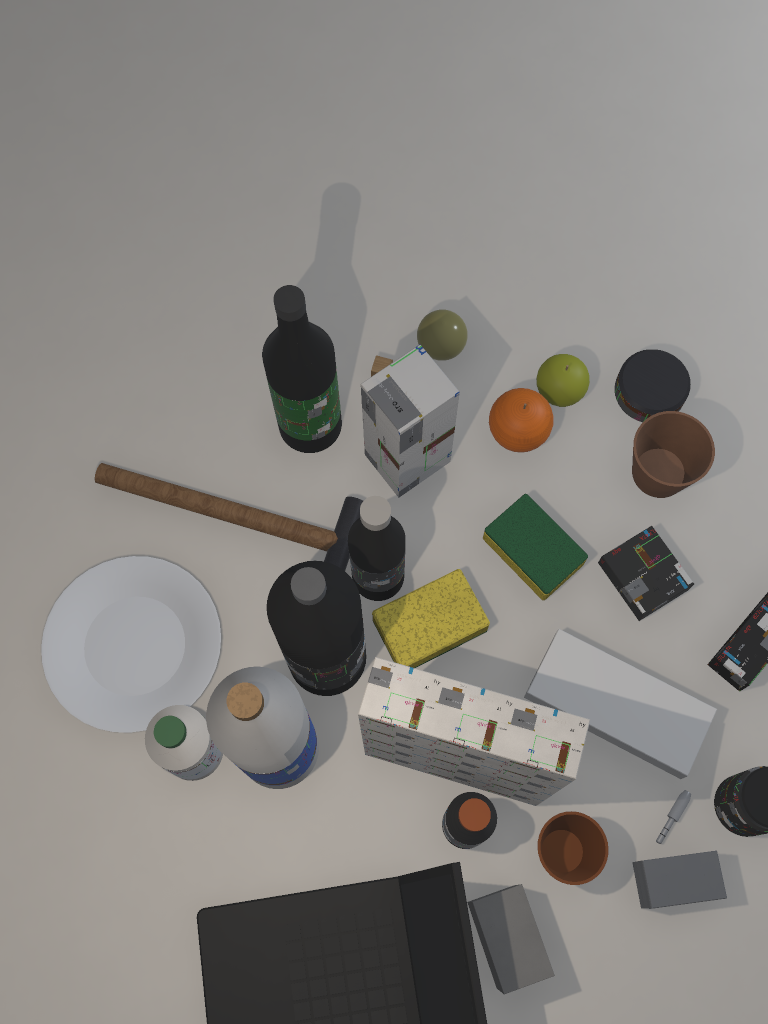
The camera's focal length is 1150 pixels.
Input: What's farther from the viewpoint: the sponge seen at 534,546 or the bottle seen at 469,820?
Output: the sponge
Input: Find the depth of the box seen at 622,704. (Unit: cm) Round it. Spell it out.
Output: one hundred twenty-four centimetres
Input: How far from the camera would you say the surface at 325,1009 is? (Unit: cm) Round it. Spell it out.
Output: one hundred sixteen centimetres
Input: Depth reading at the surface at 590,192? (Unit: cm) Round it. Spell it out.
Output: one hundred forty-eight centimetres
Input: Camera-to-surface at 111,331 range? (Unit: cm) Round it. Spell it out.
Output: one hundred forty-two centimetres
